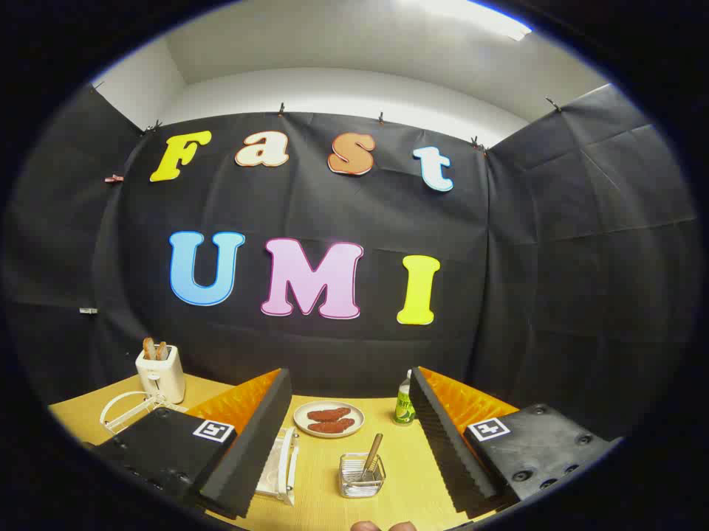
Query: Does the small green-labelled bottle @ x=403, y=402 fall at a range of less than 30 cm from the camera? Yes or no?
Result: No
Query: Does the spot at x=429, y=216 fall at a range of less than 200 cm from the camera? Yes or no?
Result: Yes
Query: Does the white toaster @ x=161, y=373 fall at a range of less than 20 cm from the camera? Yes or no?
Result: No
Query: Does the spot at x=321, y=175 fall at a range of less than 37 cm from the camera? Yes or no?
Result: No
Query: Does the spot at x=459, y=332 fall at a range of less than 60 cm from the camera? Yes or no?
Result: No
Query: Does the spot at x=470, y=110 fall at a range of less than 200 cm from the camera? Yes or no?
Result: Yes
